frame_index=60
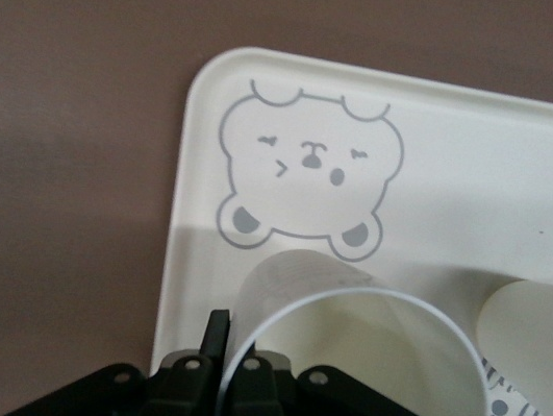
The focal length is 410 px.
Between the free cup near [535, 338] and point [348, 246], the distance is 9.8 centimetres.
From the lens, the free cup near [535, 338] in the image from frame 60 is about 20.1 centimetres away.
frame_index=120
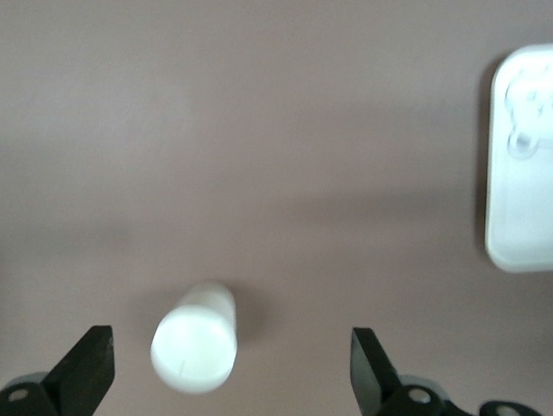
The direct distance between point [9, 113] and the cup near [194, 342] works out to 29.9 centimetres.
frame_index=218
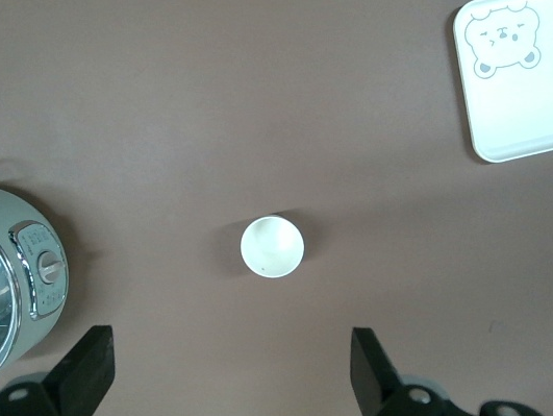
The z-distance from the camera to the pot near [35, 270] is 46.4 centimetres.
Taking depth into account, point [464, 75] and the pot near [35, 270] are 60.9 centimetres apart.
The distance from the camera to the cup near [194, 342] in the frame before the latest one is 37.5 centimetres.
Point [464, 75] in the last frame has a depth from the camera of 56.0 centimetres.
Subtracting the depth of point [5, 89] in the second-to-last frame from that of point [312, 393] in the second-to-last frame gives 8.7 centimetres.
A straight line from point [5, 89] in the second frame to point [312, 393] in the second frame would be 47.2 centimetres long.
